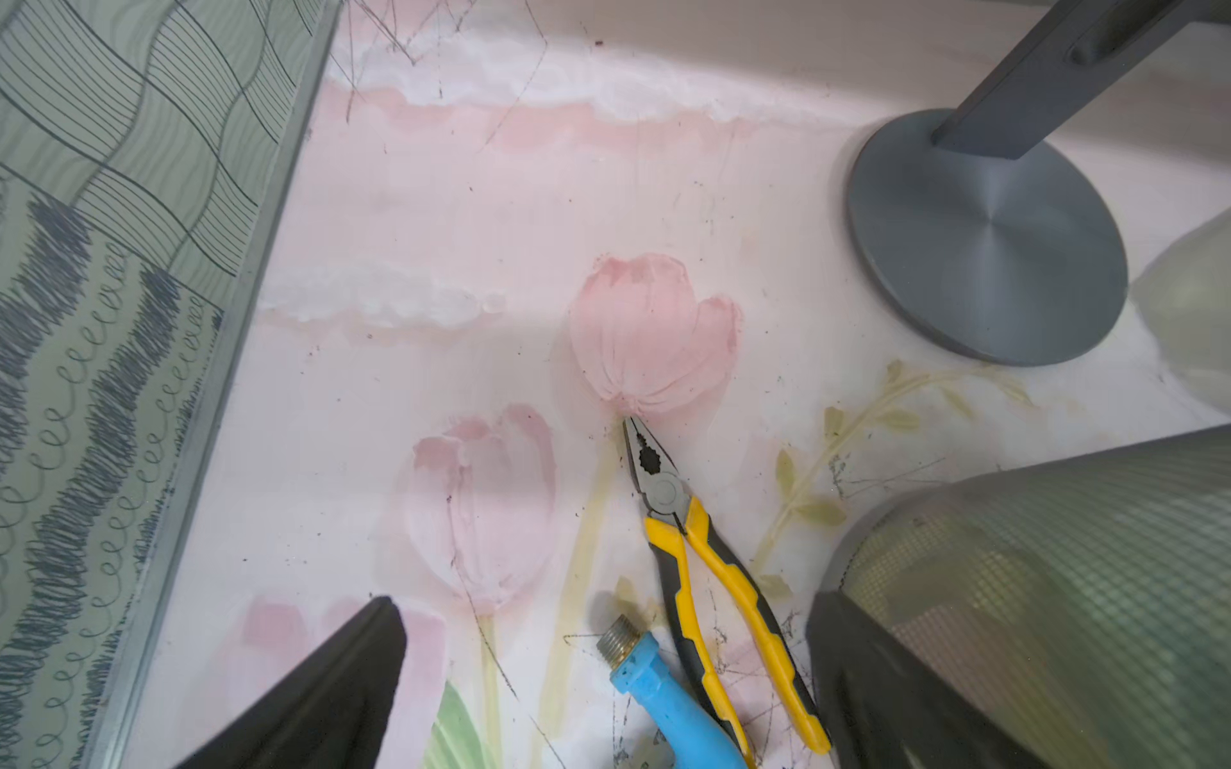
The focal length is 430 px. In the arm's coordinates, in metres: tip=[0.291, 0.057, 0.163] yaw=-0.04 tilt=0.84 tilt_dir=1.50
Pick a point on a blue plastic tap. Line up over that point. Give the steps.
Blue plastic tap: pixel (656, 690)
Where the gripper would land: (598, 580)
Gap right in the picture ≈ 0.027 m
Gap up in the picture ≈ -0.043 m
Picture right, in the arm's axes = (cos(yaw), sin(yaw)) = (cos(-0.04), sin(-0.04)) = (0.999, -0.040)
Picture up, in the arm's axes = (-sin(yaw), cos(yaw)) = (0.040, 0.999)
Move = gap right · picture right + gap up · picture up = 0.027 · (0.999, -0.040) + (-0.043) · (0.040, 0.999) = (0.025, -0.044) m
New position = tip + move = (0.291, 0.057) + (0.025, -0.044) = (0.316, 0.013) m
Distance to move = √(0.025² + (-0.044)²) = 0.051 m
Lined up before moving (within 0.02 m)? 0.051 ≥ 0.02, so no
